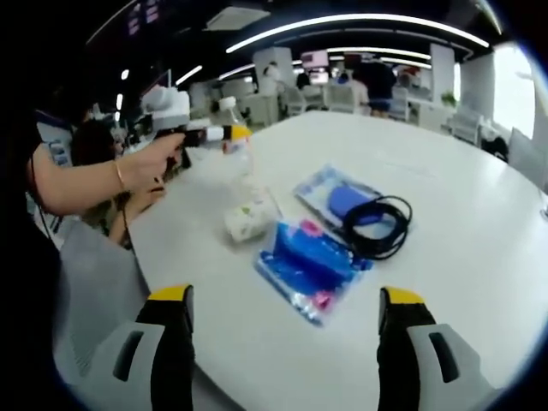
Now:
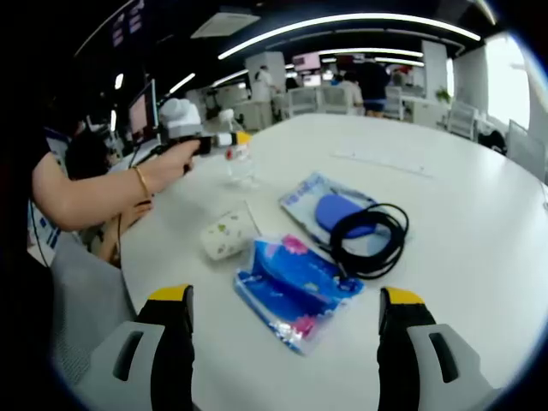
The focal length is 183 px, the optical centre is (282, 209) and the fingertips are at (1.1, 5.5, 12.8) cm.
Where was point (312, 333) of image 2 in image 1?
[330, 306]
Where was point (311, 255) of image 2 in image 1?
[326, 238]
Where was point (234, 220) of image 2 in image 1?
[257, 204]
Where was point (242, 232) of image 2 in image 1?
[266, 215]
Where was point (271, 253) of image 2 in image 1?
[291, 234]
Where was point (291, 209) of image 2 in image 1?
[306, 197]
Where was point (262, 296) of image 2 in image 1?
[282, 273]
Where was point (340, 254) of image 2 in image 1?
[353, 237]
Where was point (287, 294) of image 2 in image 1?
[306, 271]
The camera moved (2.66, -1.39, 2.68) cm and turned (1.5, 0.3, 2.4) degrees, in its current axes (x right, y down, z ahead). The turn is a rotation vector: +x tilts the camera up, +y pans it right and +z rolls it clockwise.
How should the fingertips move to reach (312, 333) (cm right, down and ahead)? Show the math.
In image 1: (330, 306)
Lens distortion: too large to triangulate
Depth ≈ 15.2 cm
Right of the camera ≈ 3.1 cm
Down from the camera ≈ 12.6 cm
From the fingertips = (right, down, depth) - fingertips = (3.1, 12.6, 15.2) - (1.1, 5.5, 12.8) = (2.0, 7.1, 2.4) cm
Is that point where the fingertips would close? no
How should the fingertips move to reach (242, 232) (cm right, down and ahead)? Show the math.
In image 1: (266, 215)
Lens distortion: small
Without the rotation = (266, 215) rotated by (-1.5, -0.3, -2.4) degrees = (265, 220)
Parallax in x = 265 - 242 = 23 px
Pixels from centre = 265 - 282 = -17 px
Depth = (focal length * move right - pixels from centre * move ahead) / parallax = (183 * 2.66 - (-17) * 2.68) / 23 = (486.78 - (-45.56)) / 23 = 532.34 / 23 = 23.1 cm
Right of the camera ≈ -5.2 cm
Down from the camera ≈ 3.0 cm
From the fingertips = (right, down, depth) - fingertips = (-5.2, 3.0, 23.1) - (1.1, 5.5, 12.8) = (-6.3, -2.5, 10.3) cm
Is that point where the fingertips would close? no
